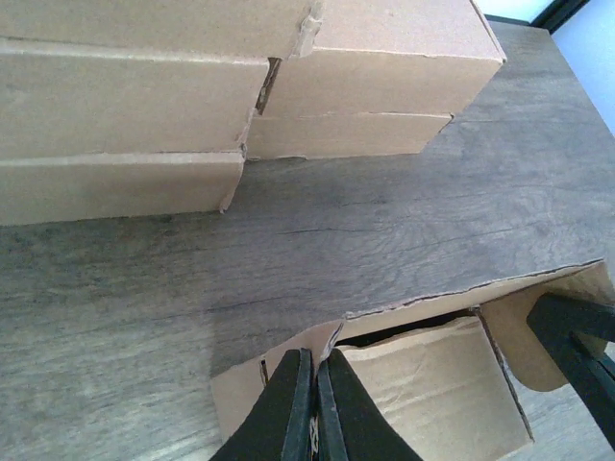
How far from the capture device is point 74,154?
0.544ft

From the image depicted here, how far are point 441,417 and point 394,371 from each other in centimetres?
2.3

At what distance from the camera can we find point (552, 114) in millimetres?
483

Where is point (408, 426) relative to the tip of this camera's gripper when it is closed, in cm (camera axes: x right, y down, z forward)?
(3.4, 3.4, 3.7)

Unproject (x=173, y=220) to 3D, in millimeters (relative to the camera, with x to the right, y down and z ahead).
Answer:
(-88, -9, 240)

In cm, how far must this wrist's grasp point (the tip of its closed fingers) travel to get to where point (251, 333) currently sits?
14.4

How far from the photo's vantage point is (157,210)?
0.23m

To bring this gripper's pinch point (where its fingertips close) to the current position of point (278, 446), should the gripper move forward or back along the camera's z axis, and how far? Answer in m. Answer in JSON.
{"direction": "back", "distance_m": 0.042}

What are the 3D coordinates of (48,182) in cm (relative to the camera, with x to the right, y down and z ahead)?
(-12.5, -2.4, 17.7)

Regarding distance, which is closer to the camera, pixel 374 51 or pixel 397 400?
pixel 397 400

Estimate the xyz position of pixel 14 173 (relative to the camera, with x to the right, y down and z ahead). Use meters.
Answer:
(-0.131, -0.027, 0.164)

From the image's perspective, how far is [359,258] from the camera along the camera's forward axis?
0.927 ft

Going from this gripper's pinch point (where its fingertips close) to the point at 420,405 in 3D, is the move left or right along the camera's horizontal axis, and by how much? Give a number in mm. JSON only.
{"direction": "right", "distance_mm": 39}

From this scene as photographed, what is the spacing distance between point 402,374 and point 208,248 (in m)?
0.15

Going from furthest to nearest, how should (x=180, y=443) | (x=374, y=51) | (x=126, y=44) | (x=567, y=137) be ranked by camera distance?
(x=567, y=137)
(x=374, y=51)
(x=180, y=443)
(x=126, y=44)

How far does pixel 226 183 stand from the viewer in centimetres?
22.0

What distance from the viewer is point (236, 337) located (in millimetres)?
227

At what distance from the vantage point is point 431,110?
295 mm

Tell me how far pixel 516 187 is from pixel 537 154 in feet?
0.25

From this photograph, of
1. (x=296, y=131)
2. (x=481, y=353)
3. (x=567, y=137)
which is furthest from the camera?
(x=567, y=137)

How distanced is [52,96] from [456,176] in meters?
0.33

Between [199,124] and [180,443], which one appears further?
[180,443]

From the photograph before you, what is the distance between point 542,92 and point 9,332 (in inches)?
23.65

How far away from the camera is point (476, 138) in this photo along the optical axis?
0.40 metres

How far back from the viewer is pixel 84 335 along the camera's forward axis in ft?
0.65

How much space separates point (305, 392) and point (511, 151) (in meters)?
0.43

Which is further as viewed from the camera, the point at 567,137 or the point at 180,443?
the point at 567,137
